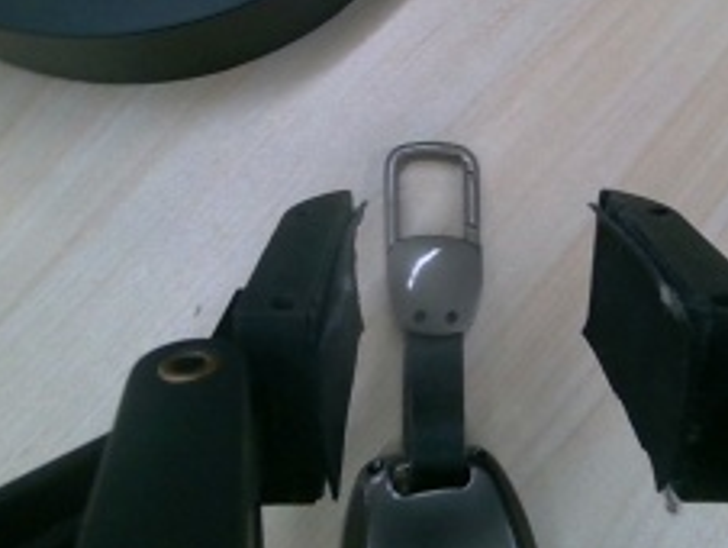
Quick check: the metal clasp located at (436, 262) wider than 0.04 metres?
No
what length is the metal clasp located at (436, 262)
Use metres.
0.043 metres
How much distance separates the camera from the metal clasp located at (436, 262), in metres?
0.148 metres
